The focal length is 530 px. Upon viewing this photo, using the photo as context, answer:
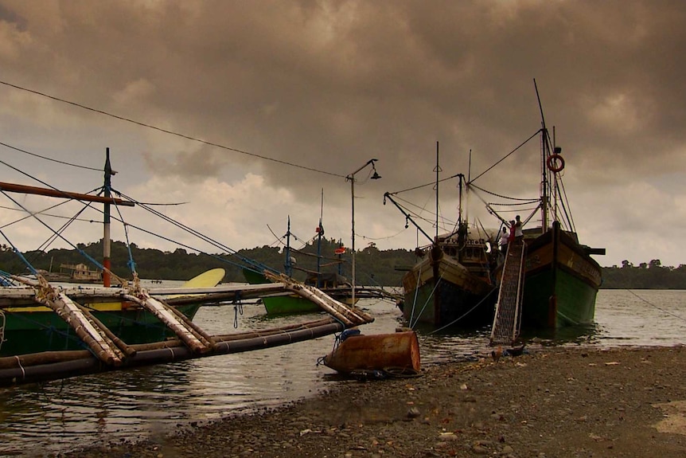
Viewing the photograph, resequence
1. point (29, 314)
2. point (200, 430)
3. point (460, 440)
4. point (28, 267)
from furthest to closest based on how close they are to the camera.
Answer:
1. point (29, 314)
2. point (28, 267)
3. point (200, 430)
4. point (460, 440)

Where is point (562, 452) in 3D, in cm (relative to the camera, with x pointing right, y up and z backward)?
(328, -333, -795)

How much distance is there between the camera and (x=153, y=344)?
35.3 ft

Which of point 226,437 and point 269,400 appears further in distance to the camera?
point 269,400

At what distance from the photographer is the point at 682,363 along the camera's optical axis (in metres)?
16.2

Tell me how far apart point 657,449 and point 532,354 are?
11.8 metres

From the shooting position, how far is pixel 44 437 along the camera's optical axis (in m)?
10.5

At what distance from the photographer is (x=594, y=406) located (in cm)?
1075

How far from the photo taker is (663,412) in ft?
33.3

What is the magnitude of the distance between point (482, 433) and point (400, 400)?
10.5 ft

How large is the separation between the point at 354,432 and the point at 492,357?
10666 millimetres

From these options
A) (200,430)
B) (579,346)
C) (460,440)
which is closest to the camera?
(460,440)

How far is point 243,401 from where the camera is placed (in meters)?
13.5

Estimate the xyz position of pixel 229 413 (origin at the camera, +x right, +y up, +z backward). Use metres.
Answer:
(-2.59, -4.22, -12.16)

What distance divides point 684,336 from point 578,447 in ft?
98.3

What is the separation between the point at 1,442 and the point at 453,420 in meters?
8.61

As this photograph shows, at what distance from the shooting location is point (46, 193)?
1972 centimetres

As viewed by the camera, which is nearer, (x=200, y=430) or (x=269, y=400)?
(x=200, y=430)

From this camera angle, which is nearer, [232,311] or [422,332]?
[422,332]

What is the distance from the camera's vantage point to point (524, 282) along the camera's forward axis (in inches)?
1113

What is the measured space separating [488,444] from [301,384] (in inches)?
319

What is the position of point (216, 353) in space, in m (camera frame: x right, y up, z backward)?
(-2.72, -2.68, -11.48)

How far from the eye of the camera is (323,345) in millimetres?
25547
